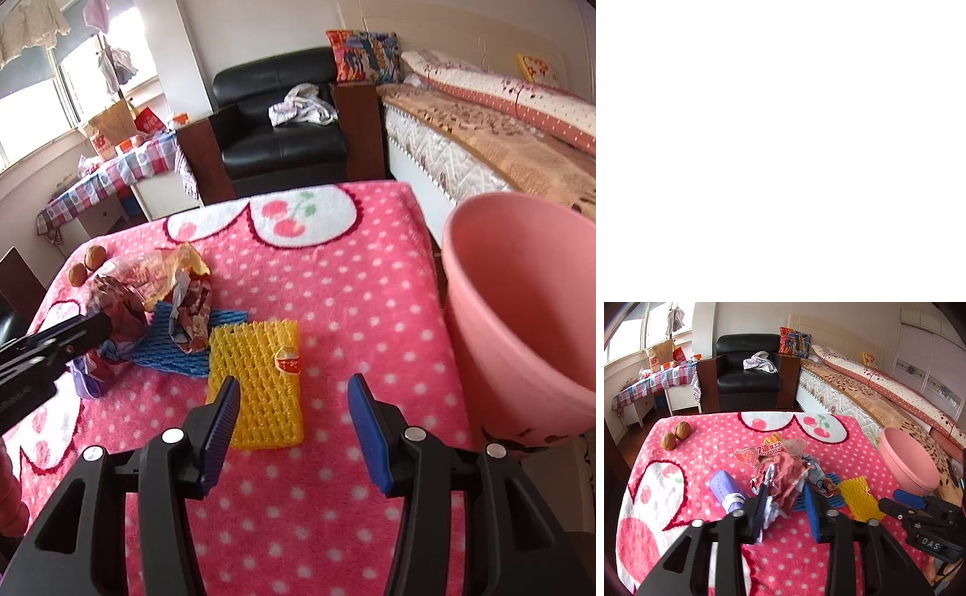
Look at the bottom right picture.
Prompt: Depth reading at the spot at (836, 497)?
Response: 17.4 centimeters

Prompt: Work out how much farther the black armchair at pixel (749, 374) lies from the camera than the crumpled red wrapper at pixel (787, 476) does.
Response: 95.5 centimeters

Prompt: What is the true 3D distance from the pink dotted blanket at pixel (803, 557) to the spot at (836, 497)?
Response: 9.1 centimeters

